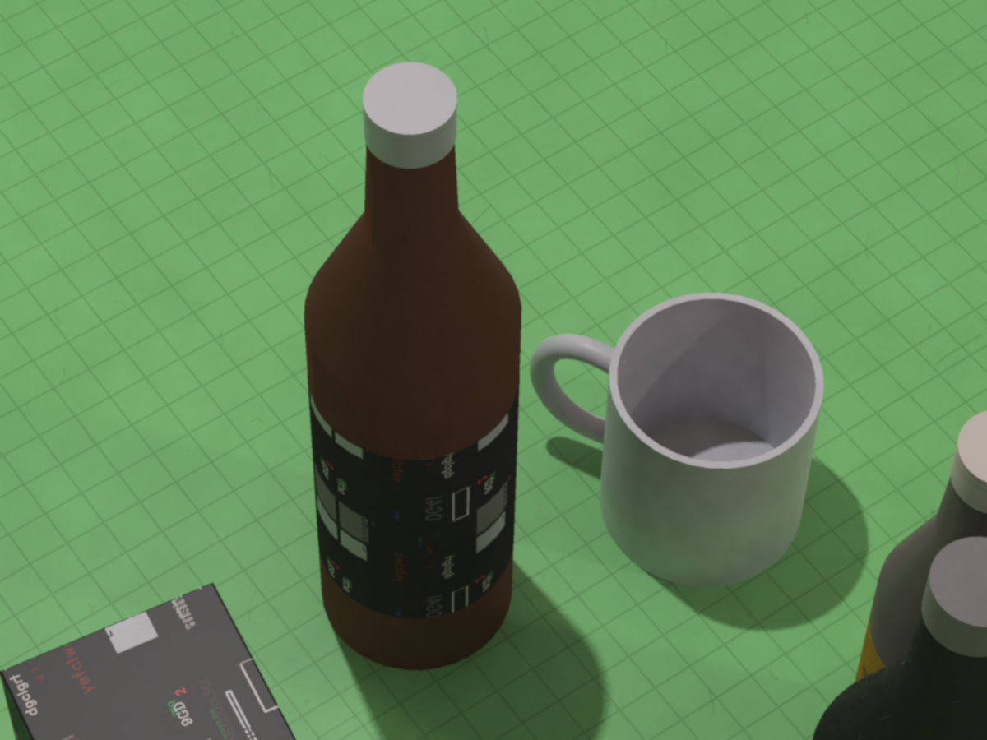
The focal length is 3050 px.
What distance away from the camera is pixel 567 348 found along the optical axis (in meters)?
1.19

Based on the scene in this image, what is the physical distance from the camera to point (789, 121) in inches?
53.33

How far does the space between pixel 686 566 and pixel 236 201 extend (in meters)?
0.27

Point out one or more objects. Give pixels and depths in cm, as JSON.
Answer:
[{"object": "bottle", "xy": [414, 397], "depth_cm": 103.9}]

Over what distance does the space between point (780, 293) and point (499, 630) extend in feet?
0.67

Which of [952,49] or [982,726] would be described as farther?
[952,49]

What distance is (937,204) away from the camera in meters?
1.33

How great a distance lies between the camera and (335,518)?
112.6 cm

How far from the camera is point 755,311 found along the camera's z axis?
1191 mm

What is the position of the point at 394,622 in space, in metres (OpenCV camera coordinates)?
(-0.038, 0.097, 1.164)

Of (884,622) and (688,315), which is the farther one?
(688,315)

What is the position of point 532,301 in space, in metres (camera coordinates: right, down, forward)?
(0.017, -0.029, 1.296)

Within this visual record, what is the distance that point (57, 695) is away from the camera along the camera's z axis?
3.105 ft

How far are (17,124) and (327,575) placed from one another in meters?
0.29

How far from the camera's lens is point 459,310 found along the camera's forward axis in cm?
102.7

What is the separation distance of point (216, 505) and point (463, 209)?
0.18 m

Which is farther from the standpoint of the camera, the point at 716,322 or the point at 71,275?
the point at 71,275

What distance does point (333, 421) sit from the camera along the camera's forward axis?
42.18 inches
